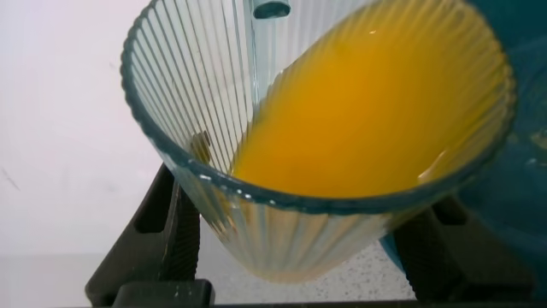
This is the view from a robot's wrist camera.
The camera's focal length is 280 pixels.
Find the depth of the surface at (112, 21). ~32.4 cm
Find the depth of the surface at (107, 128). ~44.0 cm
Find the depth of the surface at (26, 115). ~41.6 cm
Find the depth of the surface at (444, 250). ~6.9 cm
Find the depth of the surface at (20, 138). ~44.7 cm
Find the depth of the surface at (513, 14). ~20.1 cm
